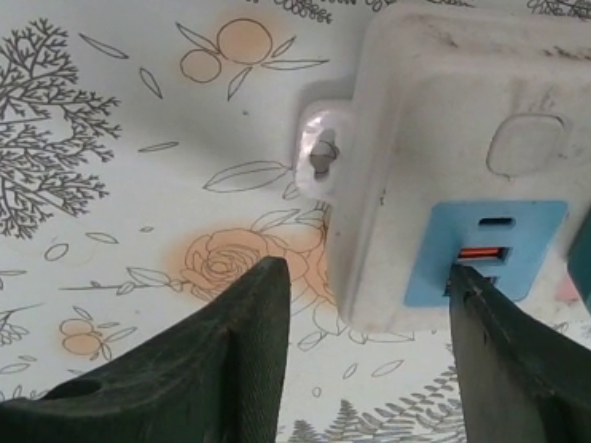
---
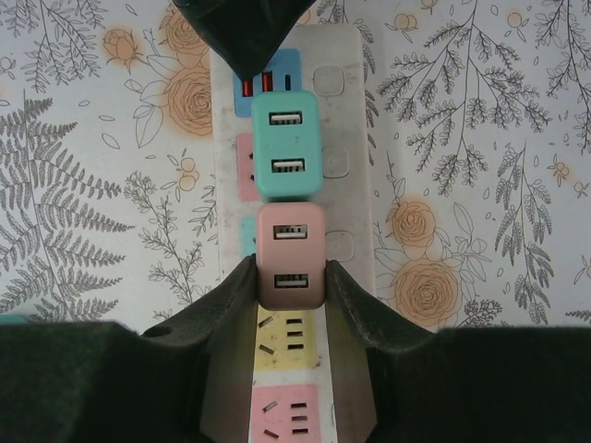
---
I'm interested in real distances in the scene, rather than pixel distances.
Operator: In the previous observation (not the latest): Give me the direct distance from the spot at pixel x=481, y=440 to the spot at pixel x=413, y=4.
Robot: ~3.5 inches
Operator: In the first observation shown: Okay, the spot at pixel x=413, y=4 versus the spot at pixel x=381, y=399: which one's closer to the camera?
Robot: The spot at pixel x=413, y=4 is in front.
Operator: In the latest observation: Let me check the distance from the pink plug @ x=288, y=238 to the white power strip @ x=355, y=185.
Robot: I get 2.6 inches.
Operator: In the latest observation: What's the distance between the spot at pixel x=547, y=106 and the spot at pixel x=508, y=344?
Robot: That's roughly 9.6 inches.
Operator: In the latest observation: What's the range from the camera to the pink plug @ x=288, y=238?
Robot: 5.2 inches or so.
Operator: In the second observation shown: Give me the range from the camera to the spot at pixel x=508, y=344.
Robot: I'd estimate 1.3 inches.
